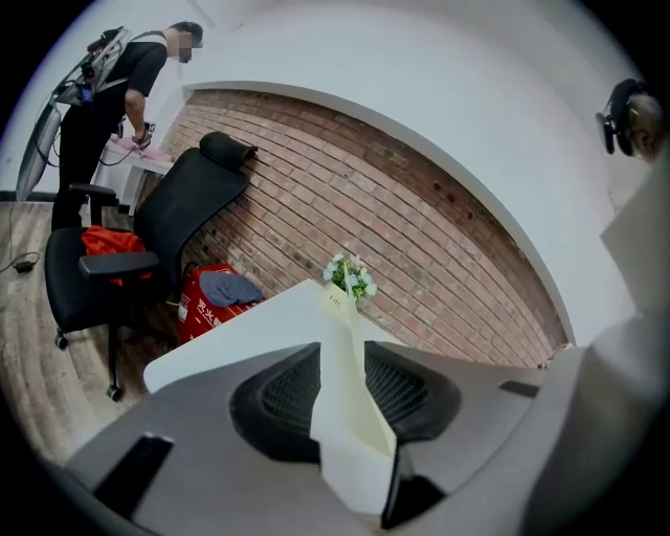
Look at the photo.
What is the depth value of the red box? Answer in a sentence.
The z-distance from the camera to the red box is 55 cm.

